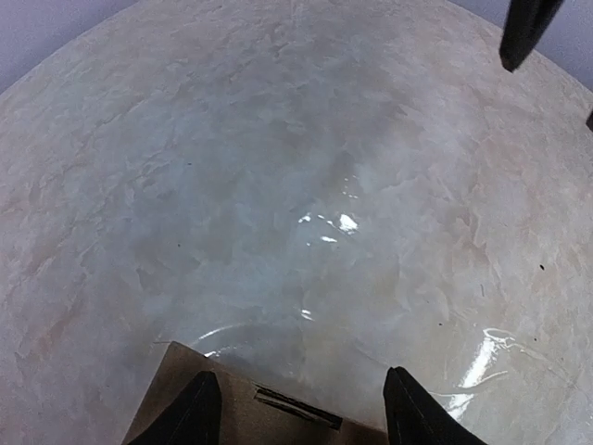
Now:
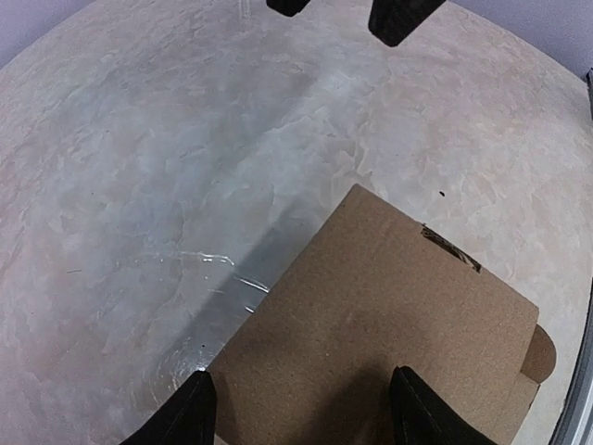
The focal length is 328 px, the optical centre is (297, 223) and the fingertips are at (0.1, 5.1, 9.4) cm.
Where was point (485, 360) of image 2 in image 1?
out of view
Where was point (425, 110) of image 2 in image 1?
[524, 173]
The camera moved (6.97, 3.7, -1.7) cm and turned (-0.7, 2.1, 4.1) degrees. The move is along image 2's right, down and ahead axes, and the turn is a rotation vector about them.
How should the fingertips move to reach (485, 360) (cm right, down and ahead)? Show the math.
Same point in image 1: out of view, so can't triangulate
Estimated depth ~ 10.0 cm
Right of the camera ~ 6.9 cm
Down from the camera ~ 5.0 cm
Offset = (right, down, depth) - fingertips = (6.9, 5.0, 10.0) - (0.1, 5.1, 9.4) = (6.8, -0.1, 0.6) cm
Between the fingers? no
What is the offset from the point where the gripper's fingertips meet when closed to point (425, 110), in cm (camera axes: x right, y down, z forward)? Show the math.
Same point in image 1: (524, 173)
Lens distortion: too large to triangulate
Estimated depth ~ 24.9 cm
Right of the camera ~ 10.7 cm
Down from the camera ~ -9.4 cm
Offset = (right, down, depth) - fingertips = (10.7, -9.4, 24.9) - (0.1, 5.1, 9.4) = (10.6, -14.5, 15.5) cm
Between the fingers? no
